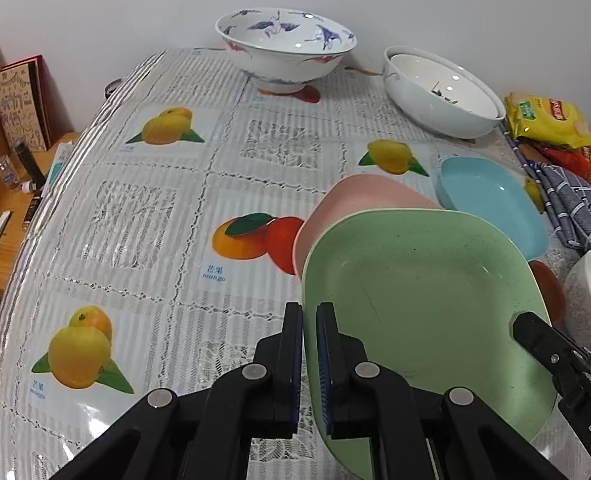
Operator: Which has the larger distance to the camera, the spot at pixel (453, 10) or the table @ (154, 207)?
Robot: spot at pixel (453, 10)
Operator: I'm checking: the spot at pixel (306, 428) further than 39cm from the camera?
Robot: no
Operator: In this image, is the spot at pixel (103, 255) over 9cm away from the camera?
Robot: yes
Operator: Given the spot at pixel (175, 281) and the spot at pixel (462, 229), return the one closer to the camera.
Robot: spot at pixel (462, 229)
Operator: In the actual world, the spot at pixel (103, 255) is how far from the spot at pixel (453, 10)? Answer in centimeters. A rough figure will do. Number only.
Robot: 57
